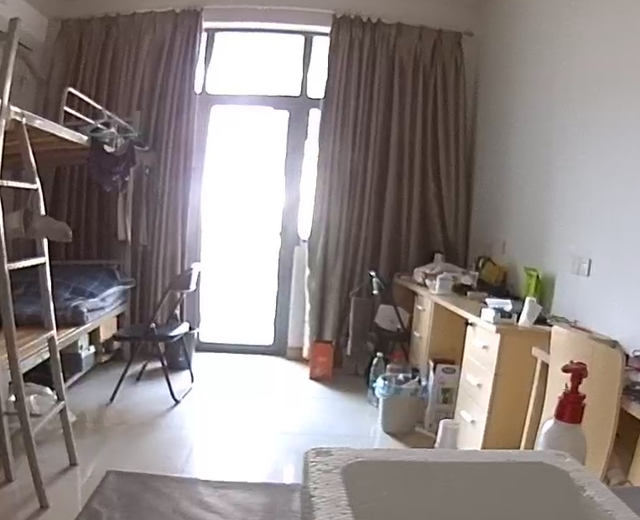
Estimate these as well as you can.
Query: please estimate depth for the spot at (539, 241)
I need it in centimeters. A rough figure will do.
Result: 273 centimeters.
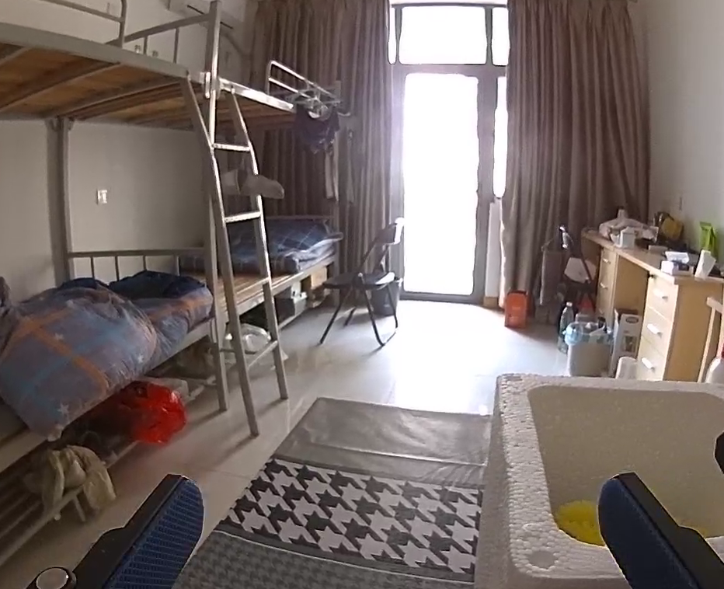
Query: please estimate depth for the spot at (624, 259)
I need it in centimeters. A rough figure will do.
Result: 240 centimeters.
